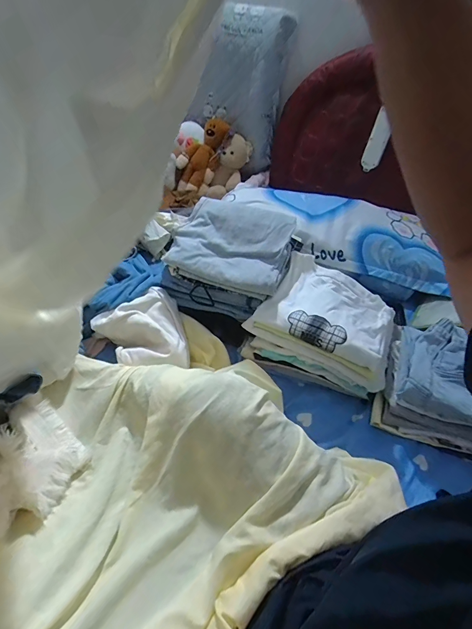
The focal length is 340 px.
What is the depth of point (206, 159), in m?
1.224
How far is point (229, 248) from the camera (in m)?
0.726
